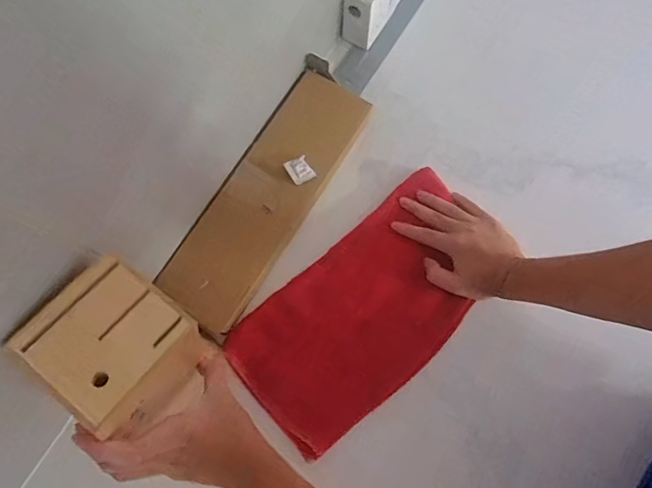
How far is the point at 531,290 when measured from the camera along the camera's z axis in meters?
0.50

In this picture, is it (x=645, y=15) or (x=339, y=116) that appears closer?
(x=339, y=116)

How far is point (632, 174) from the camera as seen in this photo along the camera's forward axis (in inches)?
24.76

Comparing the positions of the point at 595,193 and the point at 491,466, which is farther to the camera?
the point at 595,193

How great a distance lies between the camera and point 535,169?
2.021 feet

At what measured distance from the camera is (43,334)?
34.6cm

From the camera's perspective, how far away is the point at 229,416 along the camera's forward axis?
1.347 feet

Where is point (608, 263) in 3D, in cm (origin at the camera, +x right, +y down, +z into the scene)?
(26.2, 1.8, 42.4)

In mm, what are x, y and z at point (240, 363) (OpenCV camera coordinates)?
(-99, 139, 531)

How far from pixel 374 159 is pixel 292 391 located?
1.010ft

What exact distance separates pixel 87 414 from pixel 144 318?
7.7 cm

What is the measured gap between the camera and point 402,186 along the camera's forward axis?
0.59 meters

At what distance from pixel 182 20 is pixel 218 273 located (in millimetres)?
308

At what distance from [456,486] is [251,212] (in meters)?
0.40

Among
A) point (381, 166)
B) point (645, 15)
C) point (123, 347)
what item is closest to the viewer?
point (123, 347)

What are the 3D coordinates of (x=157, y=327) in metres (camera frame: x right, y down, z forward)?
(-0.132, 0.066, 0.360)

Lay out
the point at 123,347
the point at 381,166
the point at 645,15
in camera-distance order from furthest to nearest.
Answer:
the point at 645,15
the point at 381,166
the point at 123,347

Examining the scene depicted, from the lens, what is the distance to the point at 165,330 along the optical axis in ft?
1.18

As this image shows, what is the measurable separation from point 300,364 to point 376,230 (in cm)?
18.7

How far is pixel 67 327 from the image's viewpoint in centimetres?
35.2

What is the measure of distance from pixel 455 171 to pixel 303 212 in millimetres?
213

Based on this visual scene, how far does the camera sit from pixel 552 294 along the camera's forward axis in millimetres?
478
